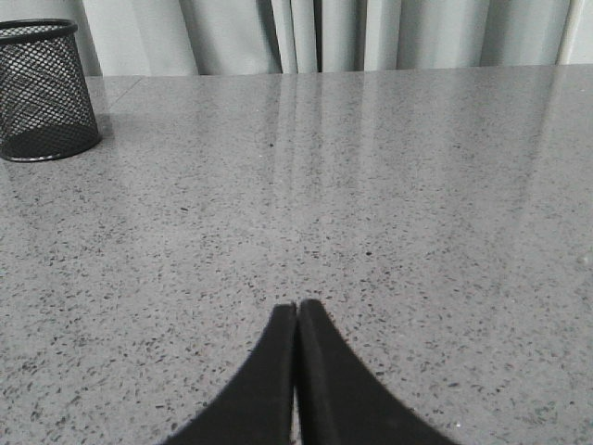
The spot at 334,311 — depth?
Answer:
around 21.7 centimetres
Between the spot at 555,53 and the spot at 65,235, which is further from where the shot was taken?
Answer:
the spot at 555,53
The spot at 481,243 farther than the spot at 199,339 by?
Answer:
around 6.0 centimetres
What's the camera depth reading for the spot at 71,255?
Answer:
around 26.1 centimetres
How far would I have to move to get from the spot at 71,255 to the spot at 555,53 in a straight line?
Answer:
around 64.6 centimetres
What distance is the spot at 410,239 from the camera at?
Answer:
around 26.7 centimetres
